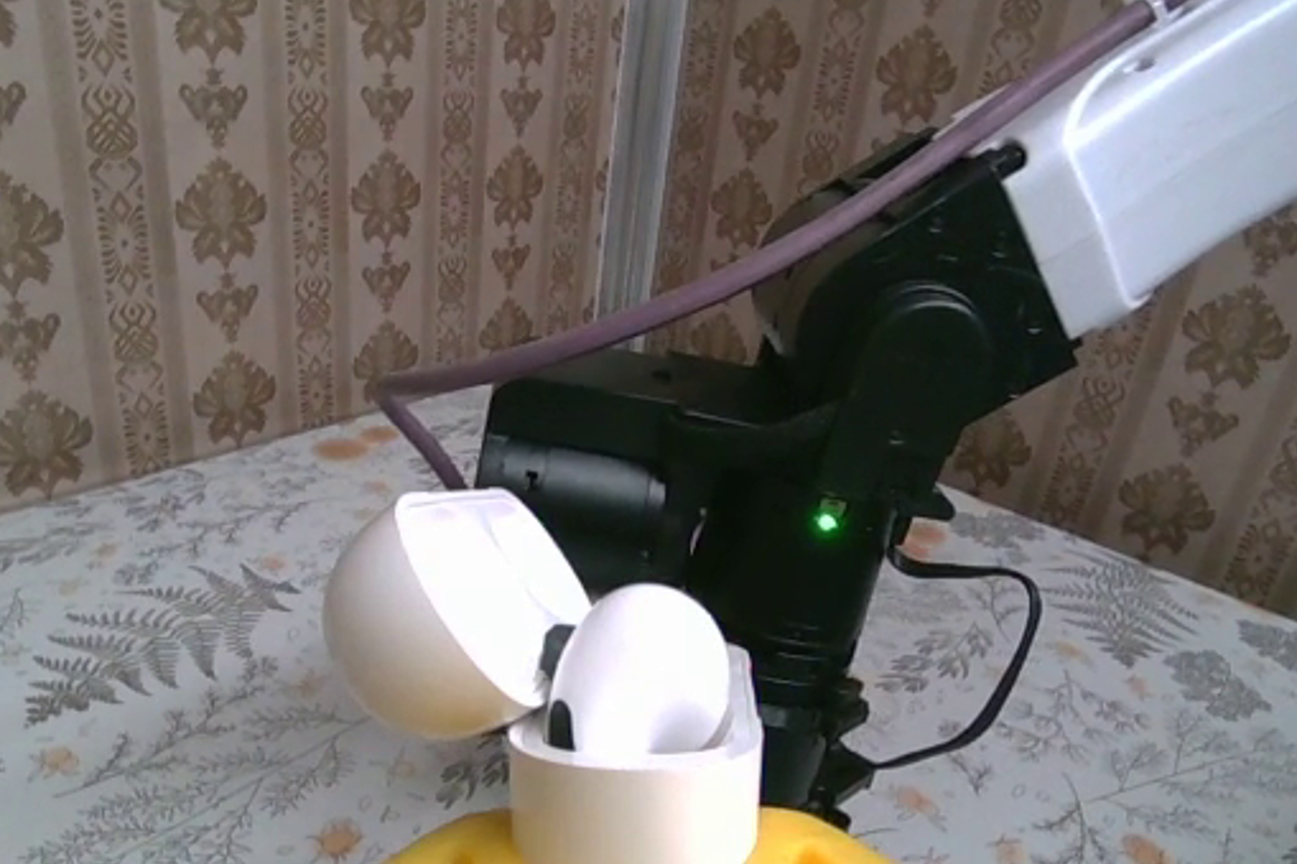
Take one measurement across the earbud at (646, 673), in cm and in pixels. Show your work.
True span ≈ 1.5 cm
Endpoints: (557, 669), (730, 677)
Span in pixels = sqrt((730 - 557)^2 + (677 - 669)^2) = 173 px
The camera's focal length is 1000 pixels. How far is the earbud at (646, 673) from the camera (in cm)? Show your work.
Distance from the camera = focal length * true span / span in pixels = 1000 * 1.5 / 173 = 8.7 cm
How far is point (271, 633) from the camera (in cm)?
52.9
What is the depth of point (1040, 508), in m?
0.818
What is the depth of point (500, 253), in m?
0.902
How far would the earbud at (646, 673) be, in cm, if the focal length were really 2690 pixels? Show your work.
Distance from the camera = focal length * true span / span in pixels = 2690 * 1.5 / 173 = 23.3 cm
